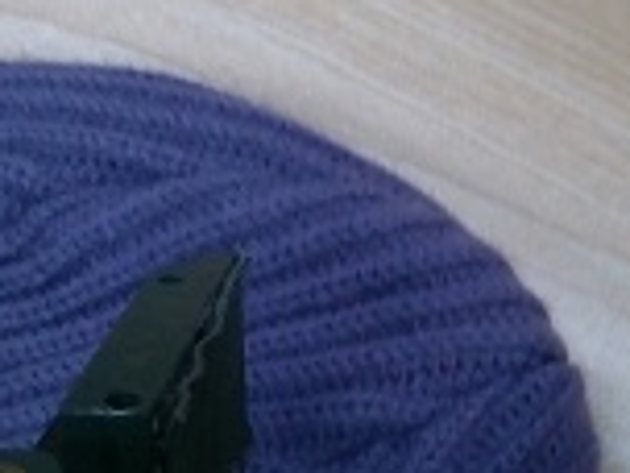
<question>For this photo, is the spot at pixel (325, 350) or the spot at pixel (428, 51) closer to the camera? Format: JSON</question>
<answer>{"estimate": "spot at pixel (325, 350)"}</answer>
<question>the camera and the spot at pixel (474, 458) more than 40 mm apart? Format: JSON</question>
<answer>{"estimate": true}</answer>
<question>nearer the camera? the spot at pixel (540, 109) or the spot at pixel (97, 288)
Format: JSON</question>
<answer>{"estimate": "spot at pixel (97, 288)"}</answer>
